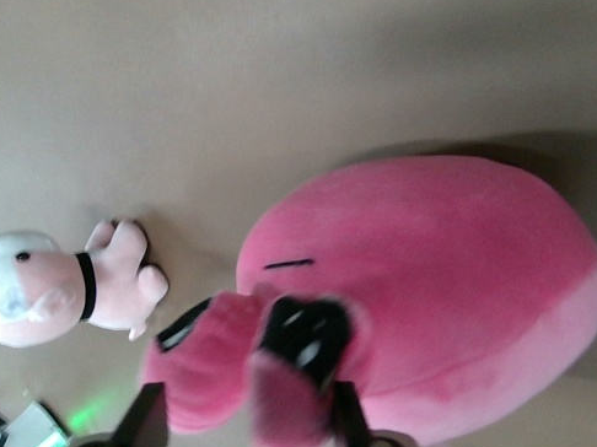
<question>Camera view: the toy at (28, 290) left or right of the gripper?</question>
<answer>My answer: left.</answer>
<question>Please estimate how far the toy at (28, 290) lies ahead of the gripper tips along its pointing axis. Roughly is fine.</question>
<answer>Something like 26 centimeters.</answer>
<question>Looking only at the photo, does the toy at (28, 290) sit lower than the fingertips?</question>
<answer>No.</answer>
